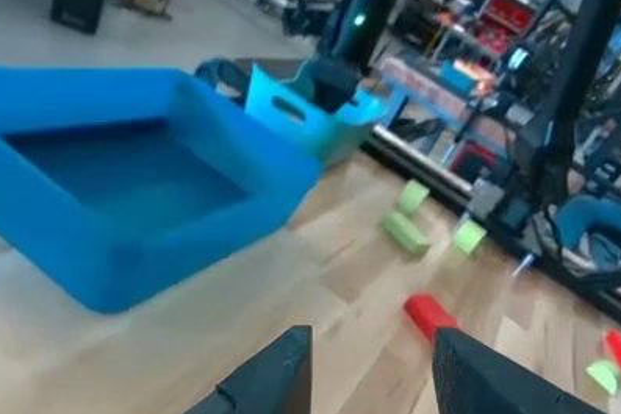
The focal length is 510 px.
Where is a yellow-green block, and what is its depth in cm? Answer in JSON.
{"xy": [399, 227], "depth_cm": 59.3}
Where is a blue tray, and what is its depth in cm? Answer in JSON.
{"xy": [110, 164], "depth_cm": 43.6}
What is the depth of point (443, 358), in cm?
9.8
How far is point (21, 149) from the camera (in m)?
0.391
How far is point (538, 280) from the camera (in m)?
0.708
